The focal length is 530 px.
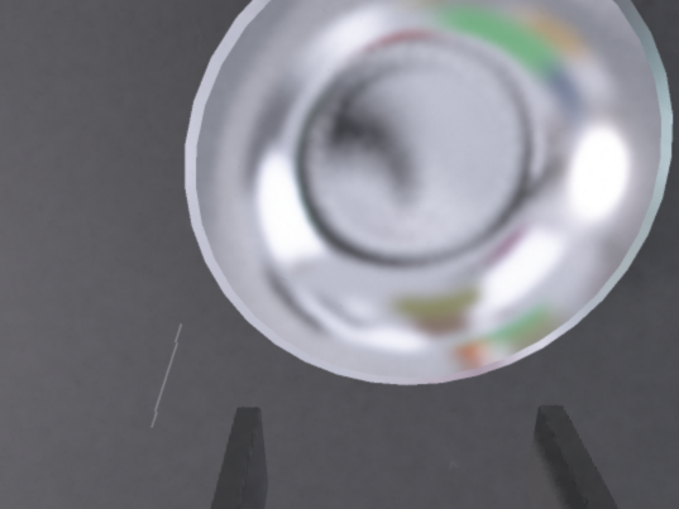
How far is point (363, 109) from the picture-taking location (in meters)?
0.170

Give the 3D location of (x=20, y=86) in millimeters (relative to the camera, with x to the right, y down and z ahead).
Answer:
(-101, -53, 166)

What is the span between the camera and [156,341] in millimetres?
209

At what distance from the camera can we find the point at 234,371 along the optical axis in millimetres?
217

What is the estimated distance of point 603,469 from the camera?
24.8cm

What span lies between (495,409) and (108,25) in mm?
205

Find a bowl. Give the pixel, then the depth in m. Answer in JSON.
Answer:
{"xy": [428, 153], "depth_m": 0.177}

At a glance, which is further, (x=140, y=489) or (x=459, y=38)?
(x=140, y=489)

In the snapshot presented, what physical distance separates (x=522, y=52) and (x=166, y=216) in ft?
0.419

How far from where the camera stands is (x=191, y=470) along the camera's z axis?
23.9cm

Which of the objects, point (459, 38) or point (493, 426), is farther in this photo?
point (493, 426)

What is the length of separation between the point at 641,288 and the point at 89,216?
0.207 m

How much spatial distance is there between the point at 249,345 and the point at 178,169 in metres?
0.074

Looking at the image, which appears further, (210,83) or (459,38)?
(459,38)

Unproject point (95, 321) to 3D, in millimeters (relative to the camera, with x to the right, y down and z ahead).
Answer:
(-94, 26, 204)

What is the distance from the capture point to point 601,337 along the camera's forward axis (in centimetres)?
21.7

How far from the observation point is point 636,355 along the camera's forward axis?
0.221m

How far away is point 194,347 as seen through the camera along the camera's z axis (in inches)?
8.31
